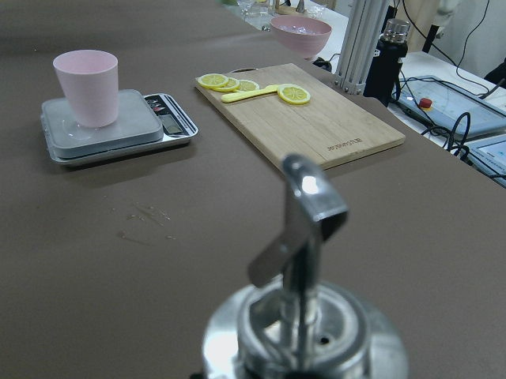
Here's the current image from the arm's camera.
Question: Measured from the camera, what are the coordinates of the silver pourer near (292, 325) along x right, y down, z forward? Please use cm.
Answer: 1.6, 5.5, 14.6

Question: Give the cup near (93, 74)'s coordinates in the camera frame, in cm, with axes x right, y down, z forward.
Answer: -19.4, -13.8, 44.2

